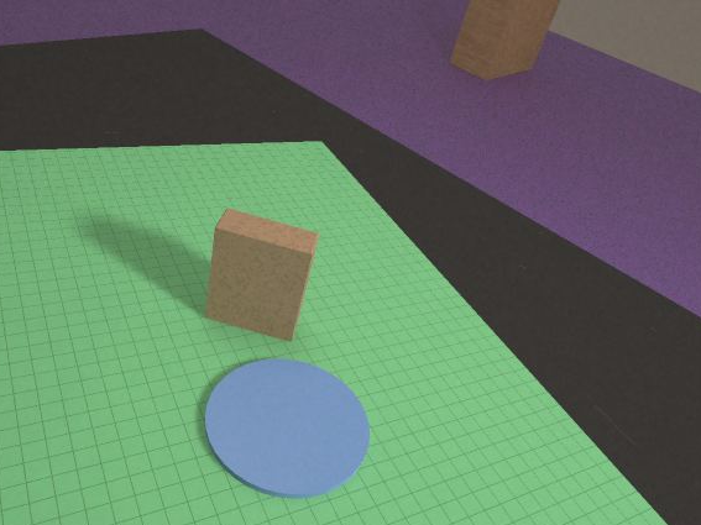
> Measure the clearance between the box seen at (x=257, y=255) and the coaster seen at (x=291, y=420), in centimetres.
1.9 centimetres
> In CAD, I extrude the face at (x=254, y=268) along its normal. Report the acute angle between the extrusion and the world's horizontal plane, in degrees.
0°
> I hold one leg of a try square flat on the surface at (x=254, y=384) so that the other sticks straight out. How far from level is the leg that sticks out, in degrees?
90°
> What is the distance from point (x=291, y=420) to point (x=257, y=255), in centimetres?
9.5 centimetres
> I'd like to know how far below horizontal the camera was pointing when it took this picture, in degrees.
35°
